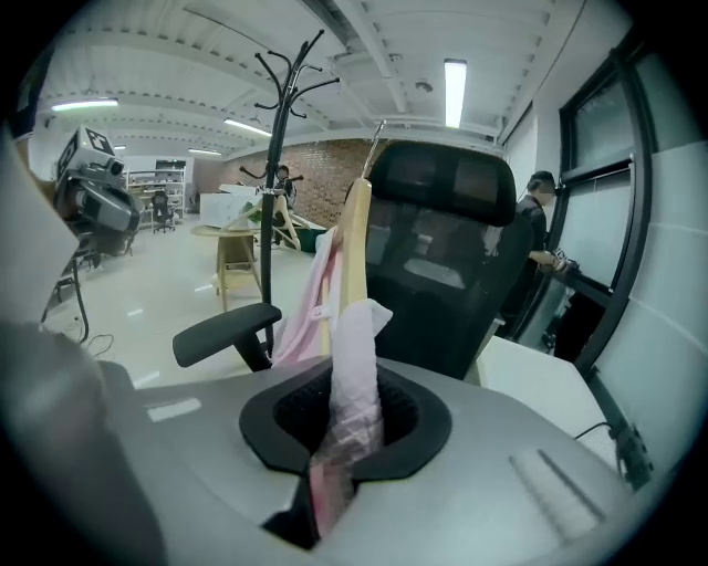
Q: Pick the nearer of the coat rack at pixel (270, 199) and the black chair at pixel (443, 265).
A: The black chair.
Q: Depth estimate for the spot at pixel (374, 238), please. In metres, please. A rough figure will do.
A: ~0.46 m.
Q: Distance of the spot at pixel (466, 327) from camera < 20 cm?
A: No.
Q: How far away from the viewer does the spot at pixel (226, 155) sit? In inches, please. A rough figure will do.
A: ~187 in.
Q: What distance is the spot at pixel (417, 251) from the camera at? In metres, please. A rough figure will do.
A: ~0.41 m.
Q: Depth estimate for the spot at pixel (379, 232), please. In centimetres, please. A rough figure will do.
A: ~45 cm.
